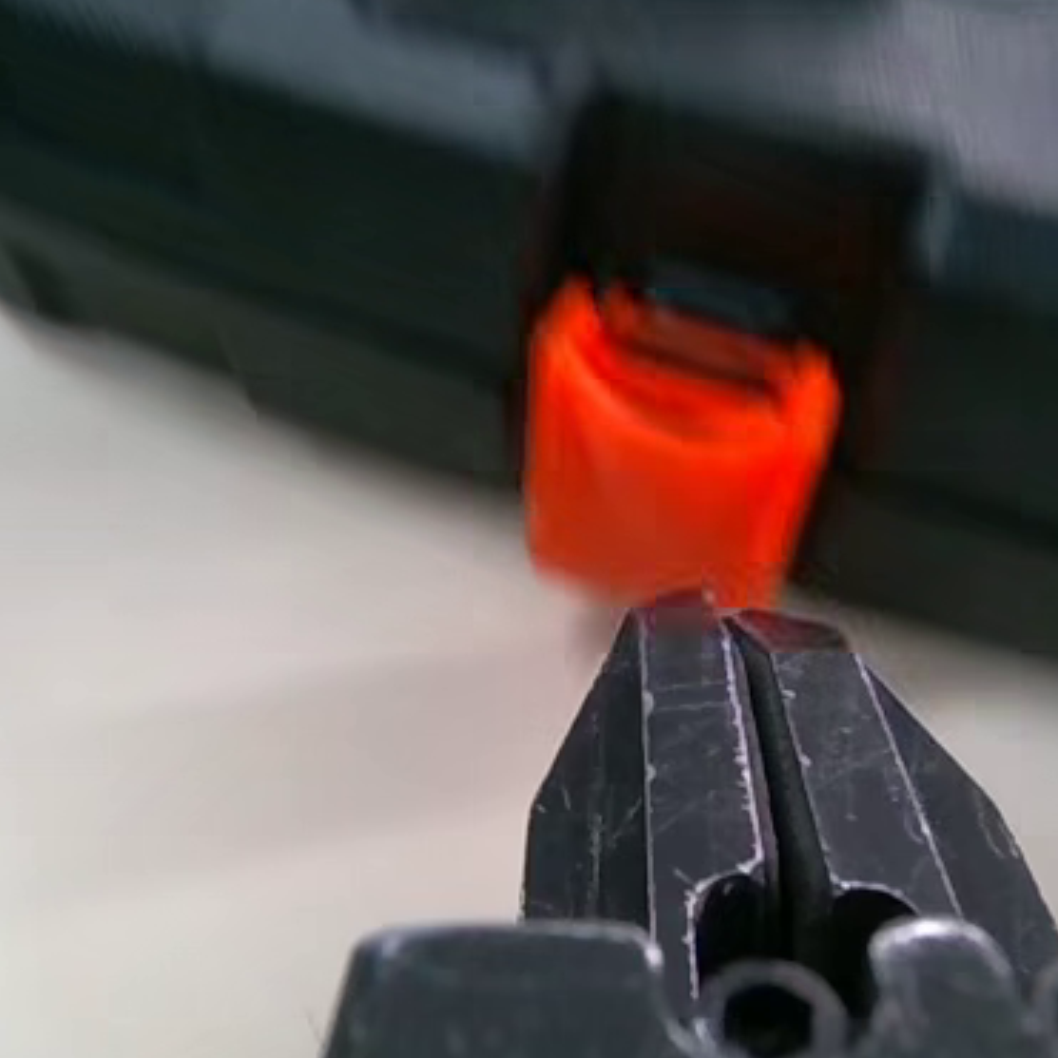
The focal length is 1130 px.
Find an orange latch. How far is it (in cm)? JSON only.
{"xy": [677, 429], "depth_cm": 11.1}
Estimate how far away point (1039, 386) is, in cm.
11.2
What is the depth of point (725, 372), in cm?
11.4
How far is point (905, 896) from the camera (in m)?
0.06
